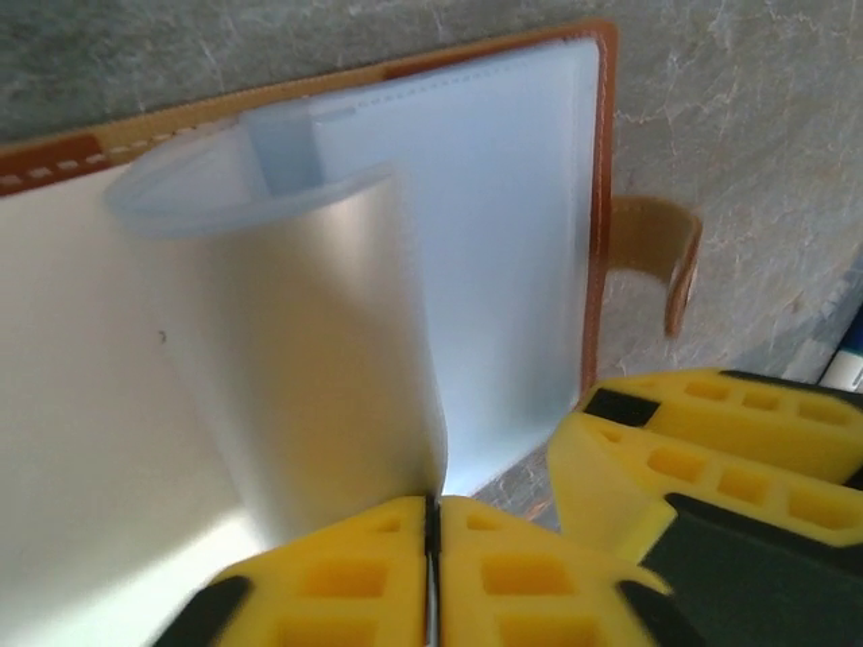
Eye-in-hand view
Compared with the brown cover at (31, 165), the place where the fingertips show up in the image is lower.
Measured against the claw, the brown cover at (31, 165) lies left.
